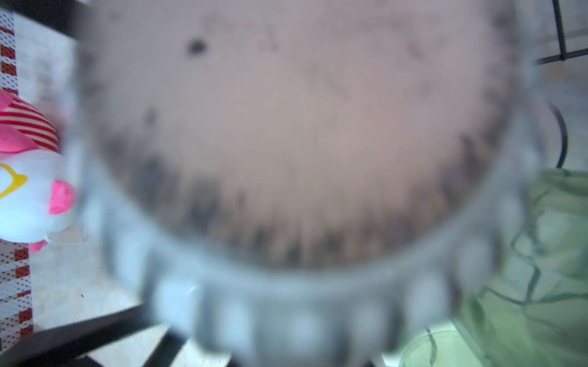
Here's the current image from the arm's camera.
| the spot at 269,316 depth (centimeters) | 8 |
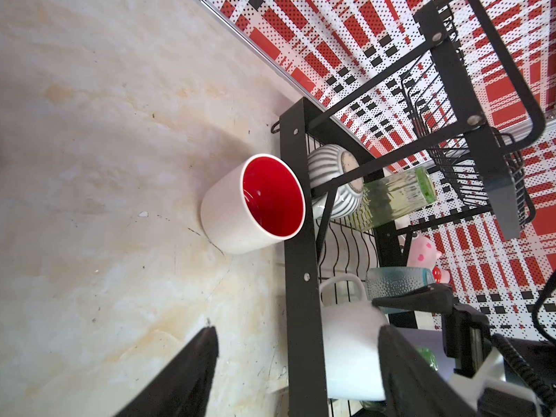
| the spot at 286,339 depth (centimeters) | 29 |
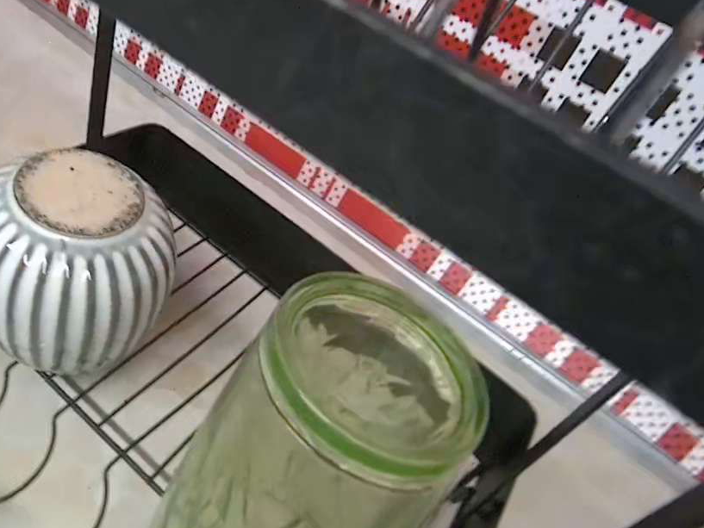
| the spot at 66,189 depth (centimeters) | 24 |
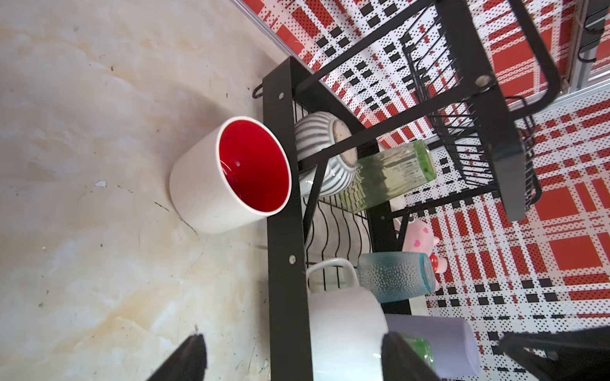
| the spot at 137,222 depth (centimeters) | 21 |
